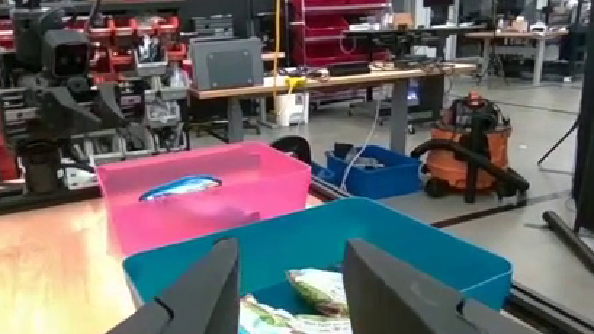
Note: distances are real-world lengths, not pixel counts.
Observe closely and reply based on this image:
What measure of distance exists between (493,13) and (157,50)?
11.287 feet

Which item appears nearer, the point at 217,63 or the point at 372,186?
the point at 217,63

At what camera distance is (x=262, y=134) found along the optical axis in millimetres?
3127

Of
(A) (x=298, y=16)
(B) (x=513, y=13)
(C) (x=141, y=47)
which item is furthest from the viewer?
(B) (x=513, y=13)

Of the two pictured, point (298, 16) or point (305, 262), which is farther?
point (298, 16)

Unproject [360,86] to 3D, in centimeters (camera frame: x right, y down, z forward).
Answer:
(30.7, -39.7, 238.2)

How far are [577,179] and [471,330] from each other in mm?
2398

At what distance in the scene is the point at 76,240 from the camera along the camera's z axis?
1.806ft

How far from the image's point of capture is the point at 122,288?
17.40 inches

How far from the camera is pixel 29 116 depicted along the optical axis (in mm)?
500

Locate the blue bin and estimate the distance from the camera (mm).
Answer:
(400,235), 435 mm

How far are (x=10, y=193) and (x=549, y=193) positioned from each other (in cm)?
257.6

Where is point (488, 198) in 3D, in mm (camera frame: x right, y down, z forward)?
(964, 160, 2501)

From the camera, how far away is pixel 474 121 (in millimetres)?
2404

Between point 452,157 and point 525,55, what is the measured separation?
2.753 meters

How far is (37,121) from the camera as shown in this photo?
1.675 ft

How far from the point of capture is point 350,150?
2721mm

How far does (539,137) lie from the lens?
3.384 meters
